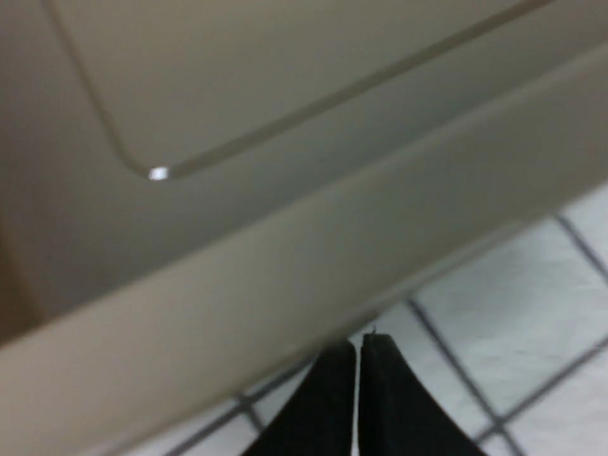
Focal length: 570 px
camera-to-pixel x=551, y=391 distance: 145 mm
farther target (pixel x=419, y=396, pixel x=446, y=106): Pixel x=446, y=106
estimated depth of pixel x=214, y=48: 174 mm
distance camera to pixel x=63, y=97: 170 mm
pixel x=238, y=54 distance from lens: 174 mm
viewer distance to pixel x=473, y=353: 147 mm
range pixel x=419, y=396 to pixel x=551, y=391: 74 mm
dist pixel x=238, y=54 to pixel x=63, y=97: 51 mm
